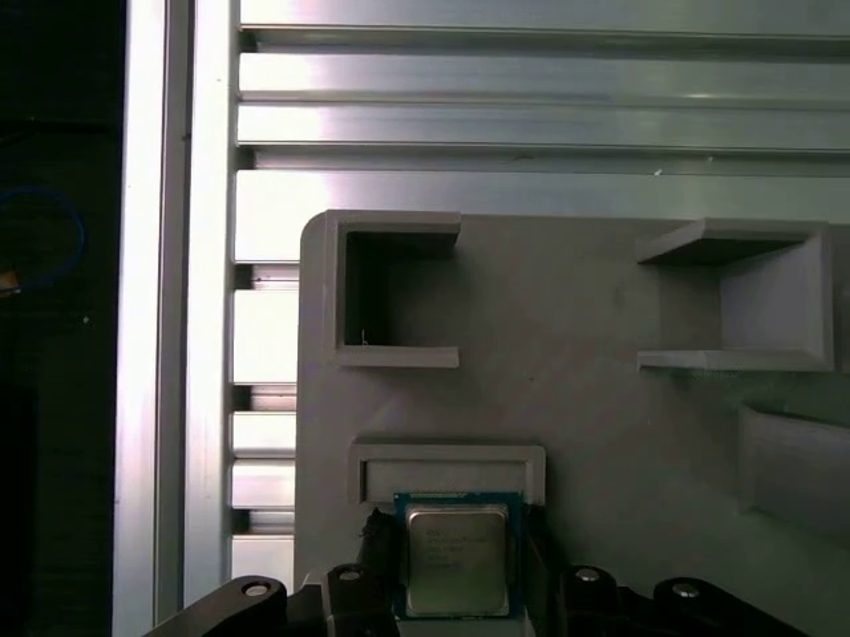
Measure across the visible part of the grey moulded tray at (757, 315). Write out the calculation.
Physical span ≈ 3.8 cm
Edge pixels: (735, 220), (735, 369)
Apparent span = 369 - 220 = 149 px
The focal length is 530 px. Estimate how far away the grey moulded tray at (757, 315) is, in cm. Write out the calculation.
Depth = focal length * physical span / apparent span = 530 * 3.8 / 149 = 13.5 cm
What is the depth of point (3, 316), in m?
1.004
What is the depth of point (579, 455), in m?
0.166
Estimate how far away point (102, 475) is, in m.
0.997
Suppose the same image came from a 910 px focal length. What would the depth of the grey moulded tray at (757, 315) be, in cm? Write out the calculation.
Depth = focal length * physical span / apparent span = 910 * 3.8 / 149 = 23.2 cm
